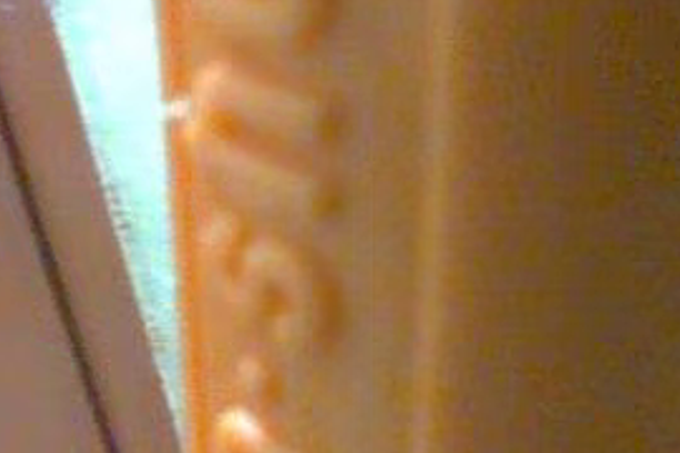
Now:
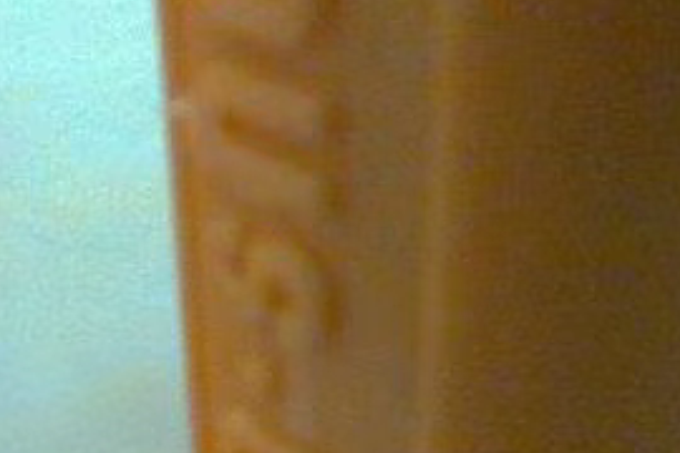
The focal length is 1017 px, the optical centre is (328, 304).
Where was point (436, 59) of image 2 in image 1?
moved
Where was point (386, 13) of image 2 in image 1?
moved
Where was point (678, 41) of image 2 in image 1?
moved
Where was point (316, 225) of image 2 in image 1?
moved
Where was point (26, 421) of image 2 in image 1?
out of view
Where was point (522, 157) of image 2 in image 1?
moved
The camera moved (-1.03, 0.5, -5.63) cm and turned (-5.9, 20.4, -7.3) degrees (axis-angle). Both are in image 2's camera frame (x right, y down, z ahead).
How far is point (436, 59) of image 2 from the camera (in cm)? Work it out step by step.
Match in image 1: it moved, so can't triangulate
Estimated depth ≈ 4.3 cm
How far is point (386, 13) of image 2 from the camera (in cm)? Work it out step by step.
Match in image 1: it moved, so can't triangulate
Estimated depth ≈ 4.4 cm
